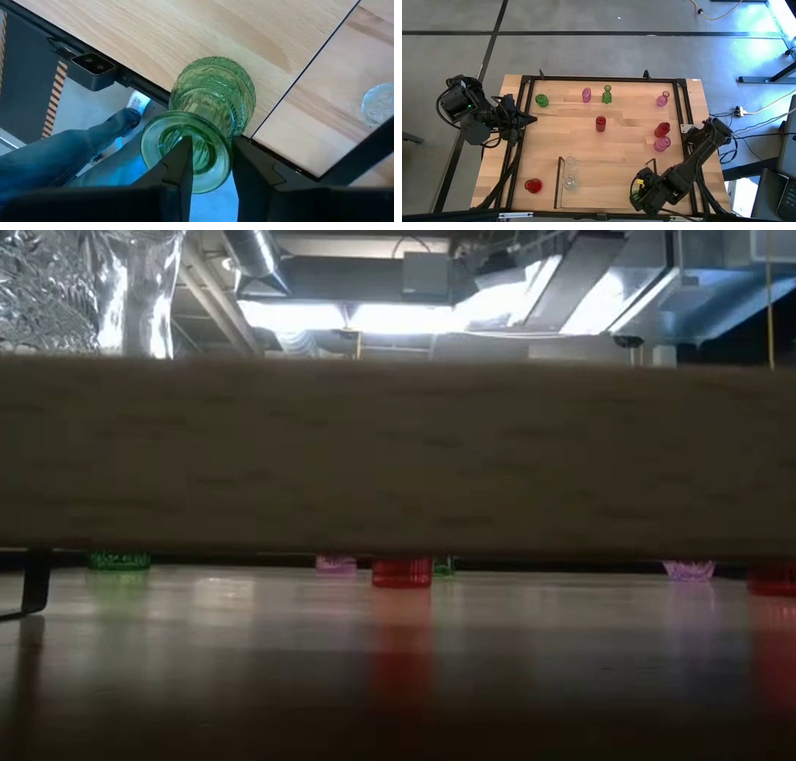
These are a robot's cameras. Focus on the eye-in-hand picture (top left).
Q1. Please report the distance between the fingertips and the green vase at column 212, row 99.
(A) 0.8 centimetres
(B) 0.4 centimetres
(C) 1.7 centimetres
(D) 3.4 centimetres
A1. (D) 3.4 centimetres

